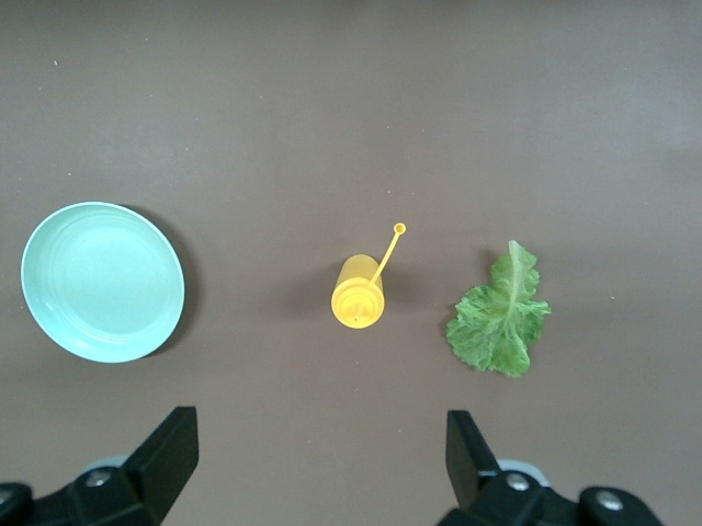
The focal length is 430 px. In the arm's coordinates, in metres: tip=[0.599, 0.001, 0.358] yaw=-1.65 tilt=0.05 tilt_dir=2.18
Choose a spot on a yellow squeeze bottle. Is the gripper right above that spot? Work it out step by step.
Yellow squeeze bottle: at (357, 298)
Spot straight below the gripper: (348, 297)
Gap right in the picture ≈ 0.007 m
Gap up in the picture ≈ 0.000 m
Picture right, in the arm's axes = (cos(yaw), sin(yaw)) = (cos(-1.65), sin(-1.65)) = (-0.079, -0.997)
Picture up, in the arm's axes = (-sin(yaw), cos(yaw)) = (0.997, -0.079)
Move = gap right · picture right + gap up · picture up = 0.007 · (-0.079, -0.997) + 0.000 · (0.997, -0.079) = (-0.001, -0.007) m
New position = tip + move = (0.599, 0.001) + (-0.001, -0.007) = (0.598, -0.006) m
Length of the move = √((-0.001)² + (-0.007)²) = 0.007 m
Lined up (within 0.02 m)? 0.007 < 0.02, so yes
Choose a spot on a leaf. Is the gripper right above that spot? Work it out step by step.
Leaf: at (494, 329)
Spot straight below the gripper: (348, 297)
Gap right in the picture ≈ 0.168 m
Gap up in the picture ≈ -0.072 m
Picture right, in the arm's axes = (cos(yaw), sin(yaw)) = (cos(-1.65), sin(-1.65)) = (-0.079, -0.997)
Picture up, in the arm's axes = (-sin(yaw), cos(yaw)) = (0.997, -0.079)
Move = gap right · picture right + gap up · picture up = 0.168 · (-0.079, -0.997) + (-0.072) · (0.997, -0.079) = (-0.085, -0.162) m
New position = tip + move = (0.599, 0.001) + (-0.085, -0.162) = (0.514, -0.161) m
Length of the move = √((-0.085)² + (-0.162)²) = 0.183 m
Lined up (within 0.02 m)? 0.183 ≥ 0.02, so no
